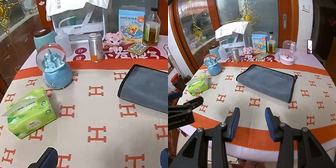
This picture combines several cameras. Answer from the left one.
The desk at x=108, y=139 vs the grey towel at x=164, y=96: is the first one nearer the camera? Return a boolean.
true
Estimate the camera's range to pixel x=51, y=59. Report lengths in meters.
I'd estimate 0.428 m.
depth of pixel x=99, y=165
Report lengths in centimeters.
26.7 cm or so.
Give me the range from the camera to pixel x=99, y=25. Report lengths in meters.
Roughly 0.618 m.
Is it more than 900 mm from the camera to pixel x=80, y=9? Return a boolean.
false
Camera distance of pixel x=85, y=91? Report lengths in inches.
Maybe 17.5 in.
